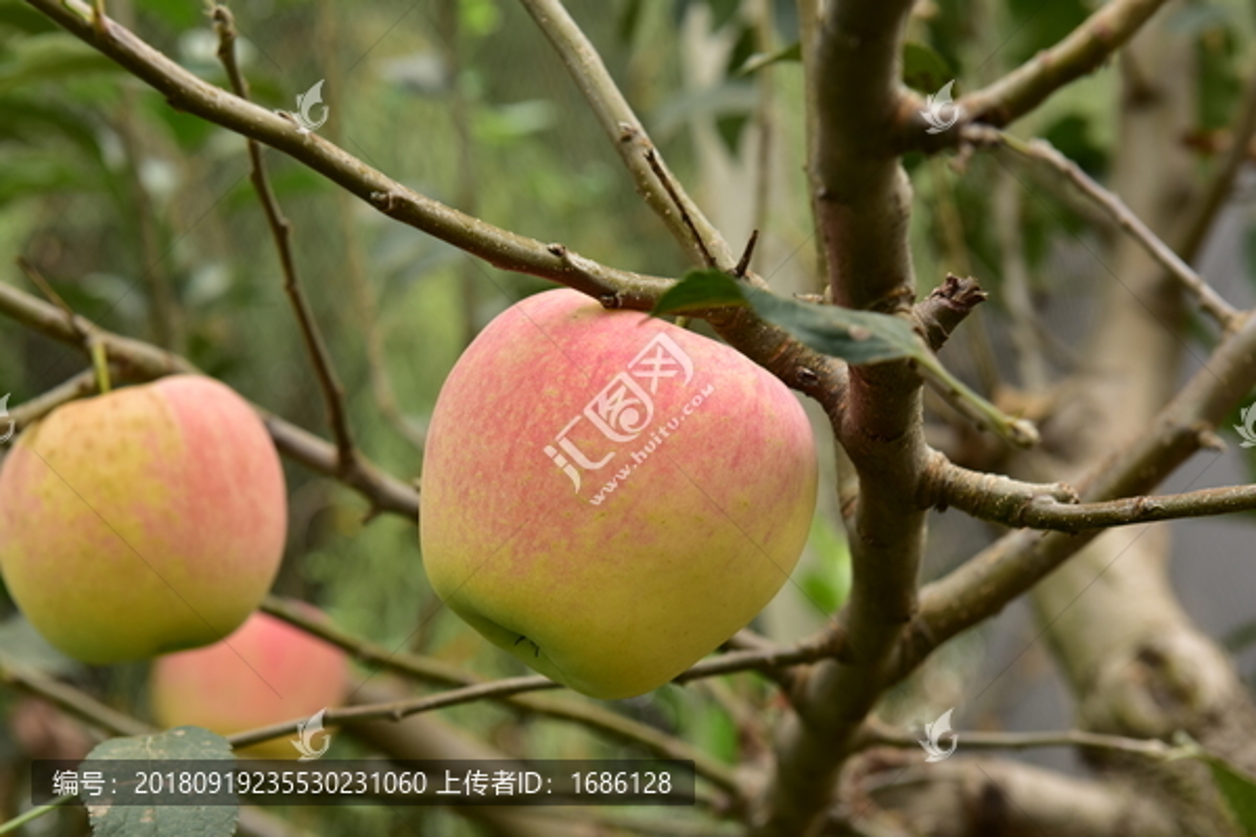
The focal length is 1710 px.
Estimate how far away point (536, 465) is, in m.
0.360
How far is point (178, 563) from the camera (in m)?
0.470
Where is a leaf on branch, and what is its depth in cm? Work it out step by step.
Pixel: (844, 340)
Opposite edges: (685, 277), (1037, 432)
Apparent size = √((1037 − 685)² + (432 − 277)²) = 385 px
Actual size ≈ 6.7 cm
Depth = focal length × actual size ÷ apparent size = 1710 × 6.7 ÷ 385 = 29.8 cm
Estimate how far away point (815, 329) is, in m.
0.297
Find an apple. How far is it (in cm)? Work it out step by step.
Pixel: (610, 490)
Opposite edges: (434, 419), (790, 566)
Apparent size = √((790 − 434)² + (566 − 419)²) = 385 px
Actual size ≈ 8.2 cm
Depth = focal length × actual size ÷ apparent size = 1710 × 8.2 ÷ 385 = 36.4 cm
